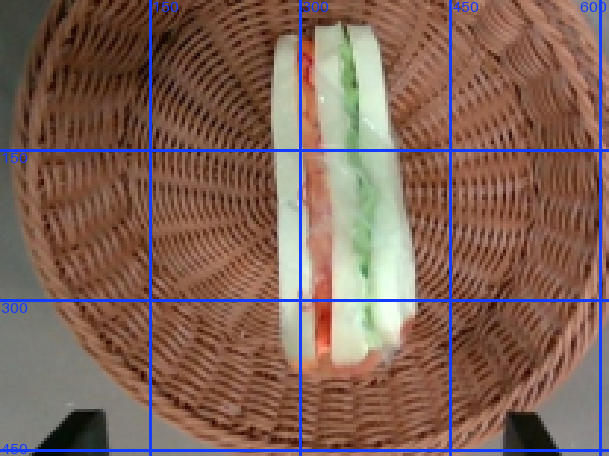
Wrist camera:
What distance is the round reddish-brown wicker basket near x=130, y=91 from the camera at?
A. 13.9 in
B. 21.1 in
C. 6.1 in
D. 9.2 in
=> A
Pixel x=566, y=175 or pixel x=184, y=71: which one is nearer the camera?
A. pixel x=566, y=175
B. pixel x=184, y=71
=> A
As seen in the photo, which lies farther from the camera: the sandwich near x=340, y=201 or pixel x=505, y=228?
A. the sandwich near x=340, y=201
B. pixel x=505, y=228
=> B
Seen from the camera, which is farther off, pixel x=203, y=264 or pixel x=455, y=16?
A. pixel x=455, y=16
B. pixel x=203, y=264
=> B
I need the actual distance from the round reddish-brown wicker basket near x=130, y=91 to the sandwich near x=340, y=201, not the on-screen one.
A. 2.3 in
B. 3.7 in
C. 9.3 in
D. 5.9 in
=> D
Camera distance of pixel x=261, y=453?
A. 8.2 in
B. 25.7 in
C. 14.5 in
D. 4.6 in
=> C
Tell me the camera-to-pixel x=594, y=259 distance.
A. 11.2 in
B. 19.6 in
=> A
